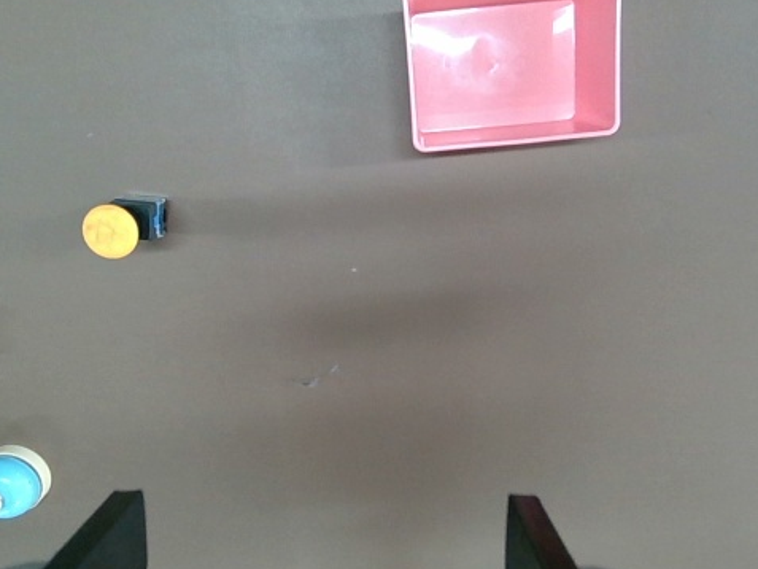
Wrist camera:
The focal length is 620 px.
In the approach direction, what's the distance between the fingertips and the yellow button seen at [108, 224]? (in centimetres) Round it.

28cm

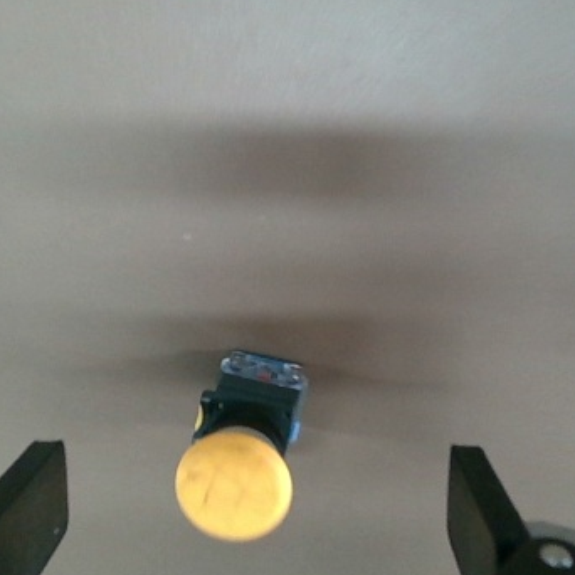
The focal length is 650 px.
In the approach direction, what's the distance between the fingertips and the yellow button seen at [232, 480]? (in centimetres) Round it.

5cm

